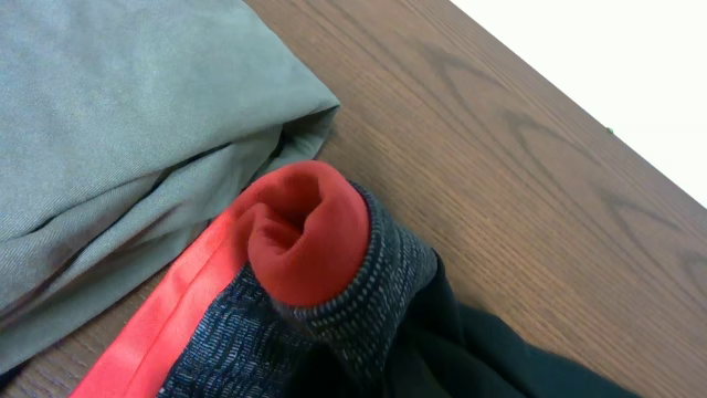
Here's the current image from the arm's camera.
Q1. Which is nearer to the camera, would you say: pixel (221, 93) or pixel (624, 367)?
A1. Pixel (221, 93) sits closer.

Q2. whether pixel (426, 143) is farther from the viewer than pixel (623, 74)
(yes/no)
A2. No

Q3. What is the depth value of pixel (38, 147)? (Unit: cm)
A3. The depth is 9.3 cm.

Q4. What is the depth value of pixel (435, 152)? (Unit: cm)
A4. 25.7 cm or so.

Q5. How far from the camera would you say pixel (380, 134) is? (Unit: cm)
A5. About 24.4 cm.

